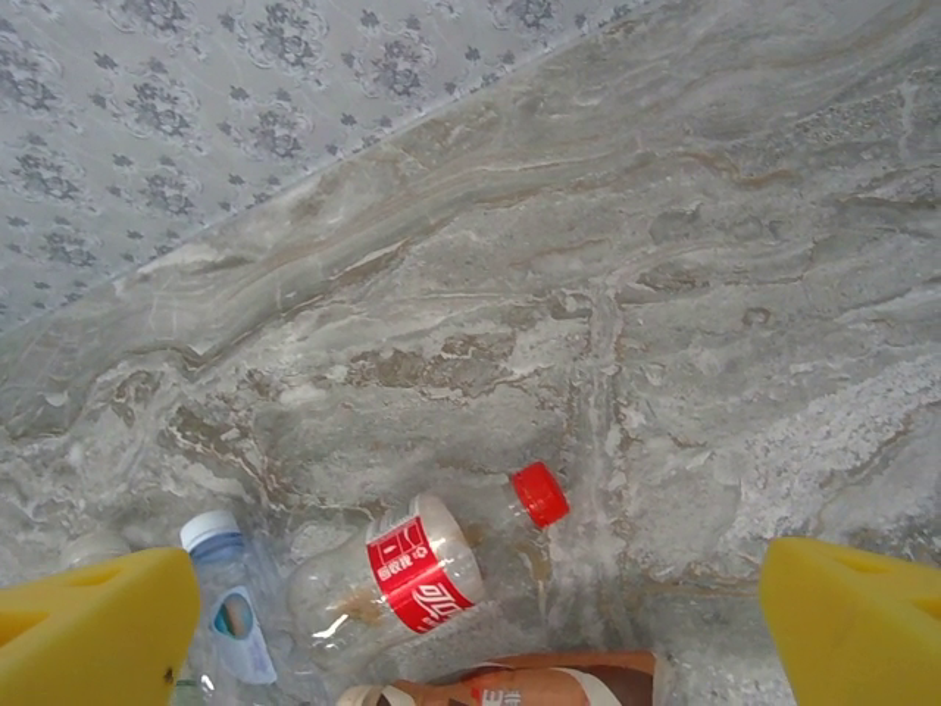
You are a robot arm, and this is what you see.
Operator: Which way in the frame, right or left, does the red-capped bottle need to be nudged to align with the gripper?
Robot: right
Operator: Holding the gripper in place, would the red bottle cap seen at (540, 493) need a rightward shift to come in line with it?
Robot: nope
